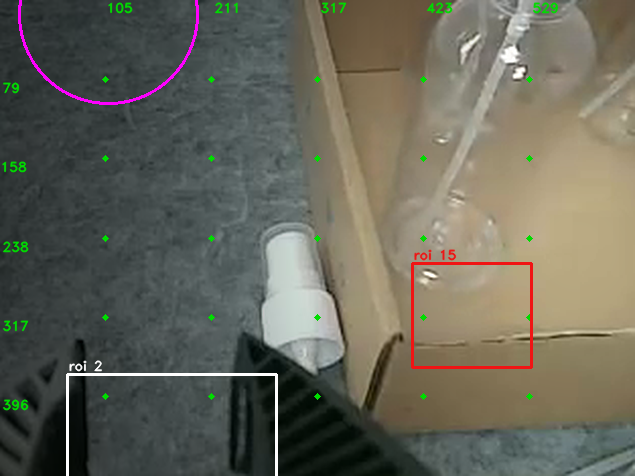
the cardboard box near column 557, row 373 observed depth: 9.7 inches.
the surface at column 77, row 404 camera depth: 4.7 inches.
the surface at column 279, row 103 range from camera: 13.9 inches.
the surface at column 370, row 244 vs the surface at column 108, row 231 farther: The surface at column 108, row 231.
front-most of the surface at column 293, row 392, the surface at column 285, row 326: The surface at column 293, row 392.
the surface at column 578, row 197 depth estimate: 13.1 inches.
